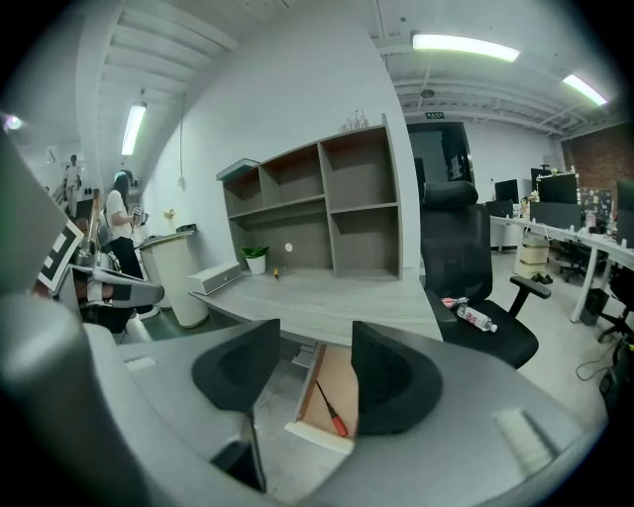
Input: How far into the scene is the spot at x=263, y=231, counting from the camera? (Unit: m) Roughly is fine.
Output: 0.86
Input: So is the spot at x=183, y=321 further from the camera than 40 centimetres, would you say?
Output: yes
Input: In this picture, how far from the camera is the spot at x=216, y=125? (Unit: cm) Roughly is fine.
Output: 82
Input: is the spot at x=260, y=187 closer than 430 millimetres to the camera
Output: no
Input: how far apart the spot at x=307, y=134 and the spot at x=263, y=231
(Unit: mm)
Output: 575
